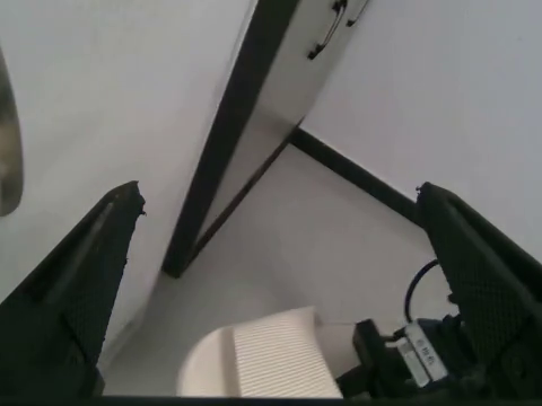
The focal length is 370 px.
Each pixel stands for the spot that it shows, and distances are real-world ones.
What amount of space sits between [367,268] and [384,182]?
26.8cm

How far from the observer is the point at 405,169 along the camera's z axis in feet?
3.45

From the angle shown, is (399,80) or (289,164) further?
(289,164)

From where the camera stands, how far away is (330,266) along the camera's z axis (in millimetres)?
979

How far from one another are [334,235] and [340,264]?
0.09m

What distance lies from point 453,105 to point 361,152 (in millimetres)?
258

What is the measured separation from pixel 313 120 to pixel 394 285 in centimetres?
51.5

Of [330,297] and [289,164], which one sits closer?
[330,297]

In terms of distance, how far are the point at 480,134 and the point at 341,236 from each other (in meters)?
0.43

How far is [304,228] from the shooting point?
1.01 meters

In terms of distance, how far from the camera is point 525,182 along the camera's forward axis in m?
0.95

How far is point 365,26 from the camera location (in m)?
0.88

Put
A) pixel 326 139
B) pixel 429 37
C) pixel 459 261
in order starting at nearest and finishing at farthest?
1. pixel 459 261
2. pixel 429 37
3. pixel 326 139

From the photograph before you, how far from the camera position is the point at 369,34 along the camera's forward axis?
888 mm

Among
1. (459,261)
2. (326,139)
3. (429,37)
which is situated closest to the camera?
(459,261)

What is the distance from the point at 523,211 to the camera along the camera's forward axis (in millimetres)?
996

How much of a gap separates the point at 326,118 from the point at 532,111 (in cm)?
47.8

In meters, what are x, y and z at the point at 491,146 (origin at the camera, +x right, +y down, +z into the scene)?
(0.547, -0.142, 0.936)

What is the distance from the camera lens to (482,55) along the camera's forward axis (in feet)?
2.74

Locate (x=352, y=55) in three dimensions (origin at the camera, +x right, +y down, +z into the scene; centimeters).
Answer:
(20.2, -36.9, 92.9)

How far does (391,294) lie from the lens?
99.0cm

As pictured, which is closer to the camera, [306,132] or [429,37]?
[429,37]

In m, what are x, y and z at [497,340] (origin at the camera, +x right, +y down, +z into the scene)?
(0.053, 0.032, 0.088)
